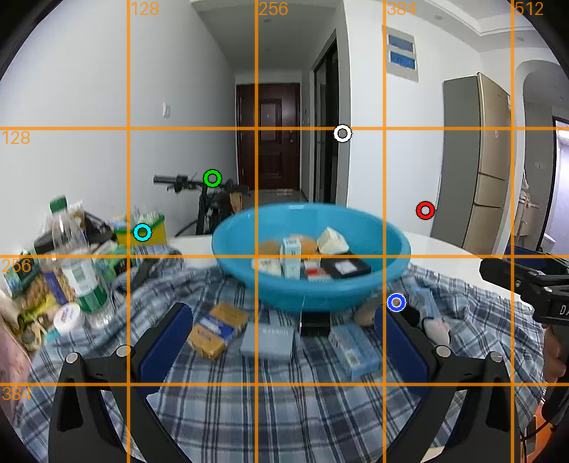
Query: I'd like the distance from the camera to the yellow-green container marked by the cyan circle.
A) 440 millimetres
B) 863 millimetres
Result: A)
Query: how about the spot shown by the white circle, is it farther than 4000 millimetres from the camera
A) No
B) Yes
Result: A)
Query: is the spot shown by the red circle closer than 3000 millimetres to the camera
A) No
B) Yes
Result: B)
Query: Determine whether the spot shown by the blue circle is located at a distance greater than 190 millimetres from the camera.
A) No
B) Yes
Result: B)
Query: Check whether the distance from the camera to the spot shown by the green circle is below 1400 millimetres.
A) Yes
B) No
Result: B)
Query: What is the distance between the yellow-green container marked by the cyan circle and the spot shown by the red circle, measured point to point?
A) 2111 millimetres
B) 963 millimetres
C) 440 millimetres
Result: A)
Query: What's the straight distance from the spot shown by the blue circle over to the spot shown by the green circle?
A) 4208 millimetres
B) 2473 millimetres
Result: B)
